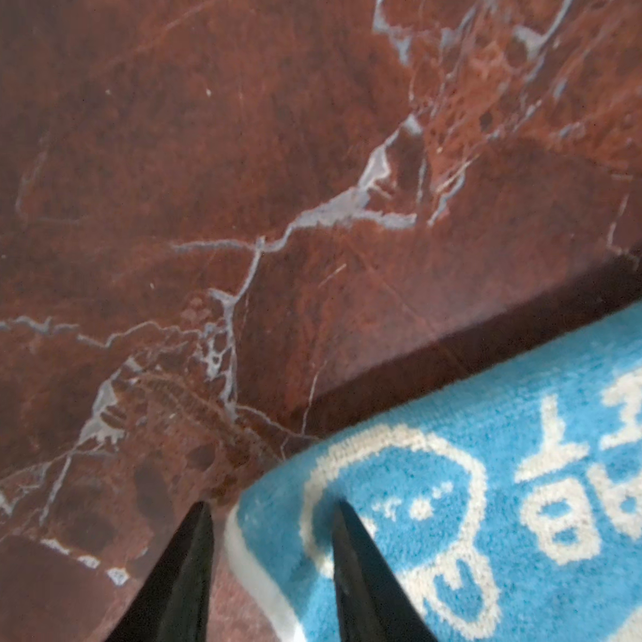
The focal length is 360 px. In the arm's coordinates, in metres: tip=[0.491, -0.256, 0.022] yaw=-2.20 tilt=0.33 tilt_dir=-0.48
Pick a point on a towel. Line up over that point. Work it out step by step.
Towel: at (570, 498)
Going straight down, the gripper lands at: (271, 528)
Offset right in the picture ≈ 0.076 m
Offset up in the picture ≈ 0.008 m
Picture right, in the arm's axes = (cos(yaw), sin(yaw)) = (cos(-2.20), sin(-2.20)) = (-0.589, -0.808)
Picture up, in the arm's axes = (-sin(yaw), cos(yaw)) = (0.808, -0.589)
Move = offset right × picture right + offset up × picture up = 0.076 × (-0.589, -0.808) + 0.008 × (0.808, -0.589) = (-0.038, -0.066) m
Goal = tip + move = (0.491, -0.256) + (-0.038, -0.066) = (0.453, -0.322) m
Distance to move = √((-0.038)² + (-0.066)²) = 0.076 m
Lined up already (within 0.02 m)? 0.076 ≥ 0.02, so no
